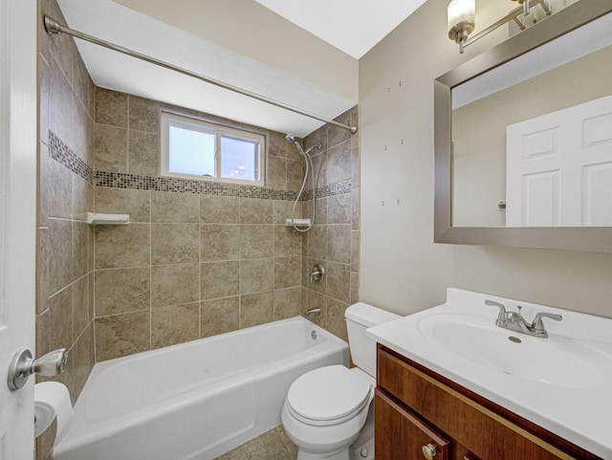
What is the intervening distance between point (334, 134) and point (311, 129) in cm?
30

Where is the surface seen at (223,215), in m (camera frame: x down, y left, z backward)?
(-0.12, 0.67, -2.00)

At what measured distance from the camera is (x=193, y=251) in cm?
189

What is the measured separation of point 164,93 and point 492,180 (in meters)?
1.95

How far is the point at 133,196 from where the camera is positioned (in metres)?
1.68

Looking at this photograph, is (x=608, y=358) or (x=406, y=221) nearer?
(x=608, y=358)

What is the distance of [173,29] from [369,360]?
6.39 feet

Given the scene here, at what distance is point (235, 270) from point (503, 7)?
2153mm

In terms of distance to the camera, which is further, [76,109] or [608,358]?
[76,109]

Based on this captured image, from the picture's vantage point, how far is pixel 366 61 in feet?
5.54

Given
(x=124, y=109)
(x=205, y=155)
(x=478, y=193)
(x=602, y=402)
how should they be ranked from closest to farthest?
(x=602, y=402), (x=478, y=193), (x=124, y=109), (x=205, y=155)

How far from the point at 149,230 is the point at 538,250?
7.04ft

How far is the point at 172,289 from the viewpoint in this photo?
5.97 feet

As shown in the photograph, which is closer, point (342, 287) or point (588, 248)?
point (588, 248)

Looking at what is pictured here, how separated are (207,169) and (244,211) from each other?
1.47 feet

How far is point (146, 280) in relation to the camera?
1.73 metres

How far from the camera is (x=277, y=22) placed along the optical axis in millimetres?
1407

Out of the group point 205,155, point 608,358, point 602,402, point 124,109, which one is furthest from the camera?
point 205,155

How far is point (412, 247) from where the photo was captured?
4.57 ft

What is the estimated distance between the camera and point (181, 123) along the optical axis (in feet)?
6.24

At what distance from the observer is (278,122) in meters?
2.07

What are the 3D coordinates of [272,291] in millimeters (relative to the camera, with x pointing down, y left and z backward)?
(553, 307, -2240)

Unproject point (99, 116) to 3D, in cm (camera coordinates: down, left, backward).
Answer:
(-72, 131, -158)
